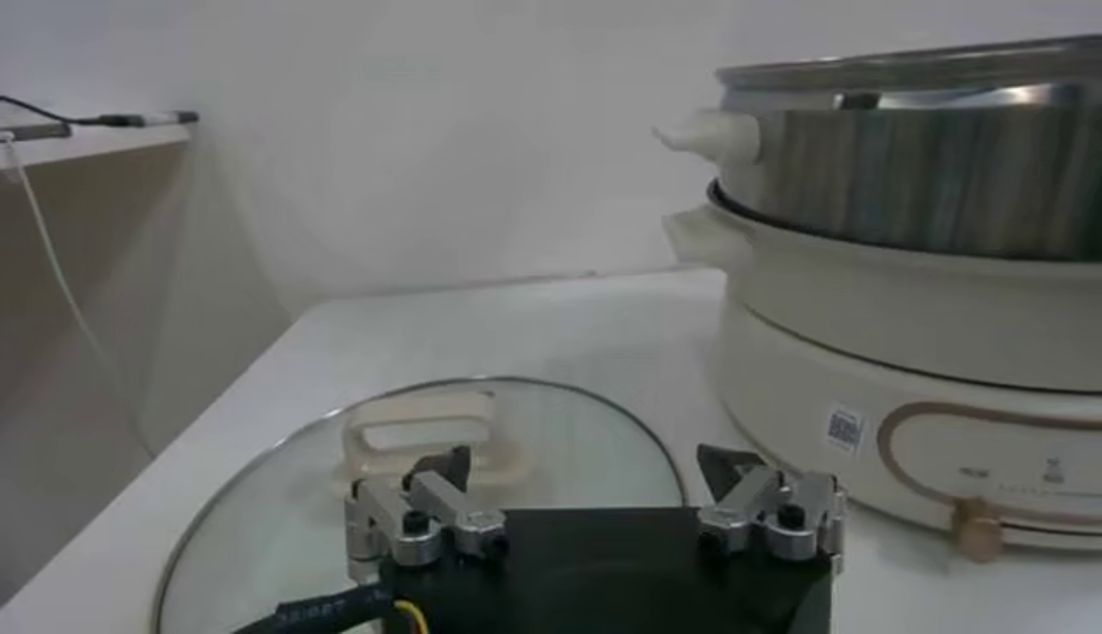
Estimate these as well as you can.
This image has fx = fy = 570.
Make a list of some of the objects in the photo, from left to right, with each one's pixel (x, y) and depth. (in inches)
- white cable: [97, 348]; 27.6 in
- glass pot lid: [272, 534]; 12.4 in
- white electric cooker: [906, 243]; 9.1 in
- stainless steel steamer pot: [989, 150]; 8.0 in
- glass pot lid: [1077, 59]; 7.2 in

